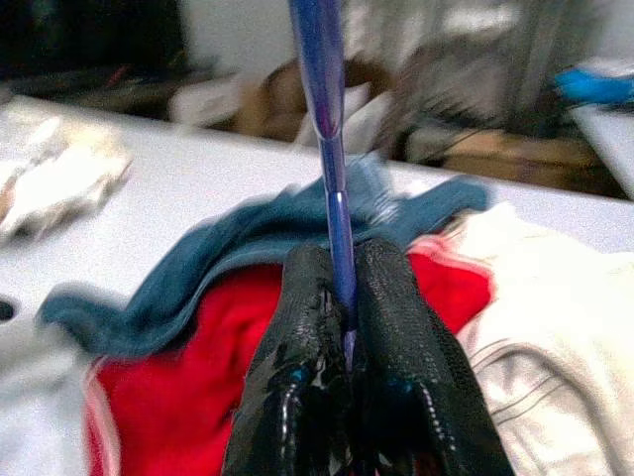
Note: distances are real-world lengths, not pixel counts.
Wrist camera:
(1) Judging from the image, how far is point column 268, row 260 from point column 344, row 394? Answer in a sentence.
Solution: Measured point to point, point column 268, row 260 and point column 344, row 394 are 7.9 inches apart.
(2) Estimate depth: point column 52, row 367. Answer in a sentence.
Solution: Looking through the camera, point column 52, row 367 is about 13.1 inches away.
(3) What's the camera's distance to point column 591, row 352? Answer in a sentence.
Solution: The distance from the camera to point column 591, row 352 comes out to 9.3 inches.
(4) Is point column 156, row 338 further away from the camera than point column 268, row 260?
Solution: yes
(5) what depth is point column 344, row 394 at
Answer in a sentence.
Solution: The depth of point column 344, row 394 is 2.5 inches.
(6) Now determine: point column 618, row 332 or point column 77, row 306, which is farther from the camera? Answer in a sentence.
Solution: Comparing how far point column 618, row 332 and point column 77, row 306 are from the camera, the farther is point column 77, row 306.
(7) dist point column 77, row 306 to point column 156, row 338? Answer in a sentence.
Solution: The vector from point column 77, row 306 to point column 156, row 338 has a length of 2.8 inches.
